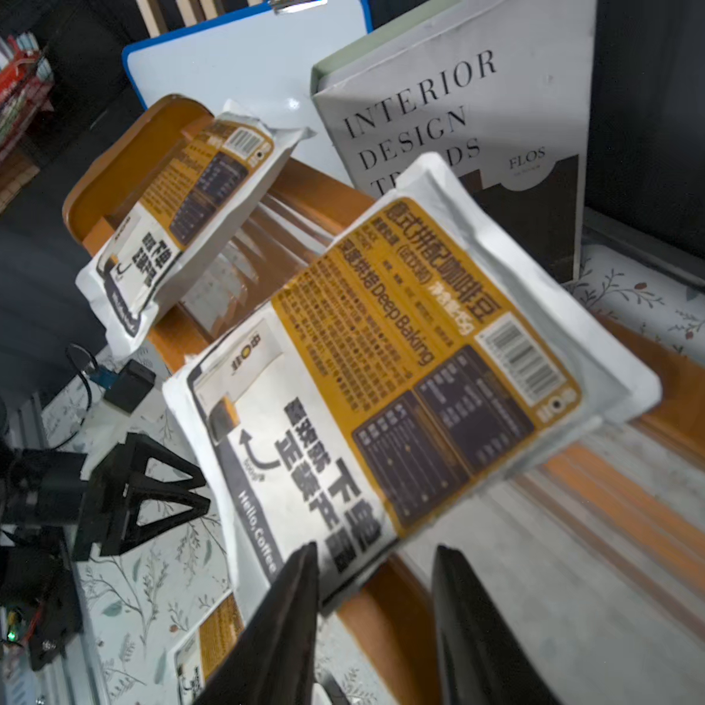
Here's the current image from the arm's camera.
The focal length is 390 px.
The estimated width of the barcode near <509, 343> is 0.4 in.
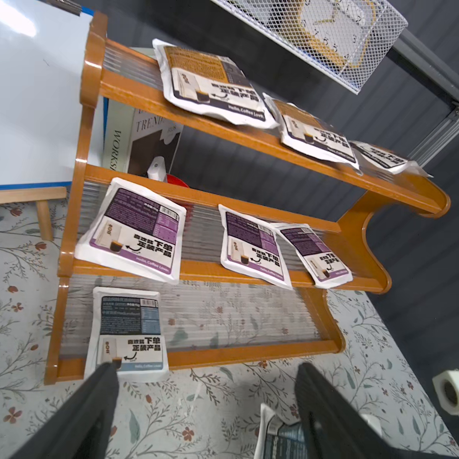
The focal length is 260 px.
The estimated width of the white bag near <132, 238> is 3.6 in.
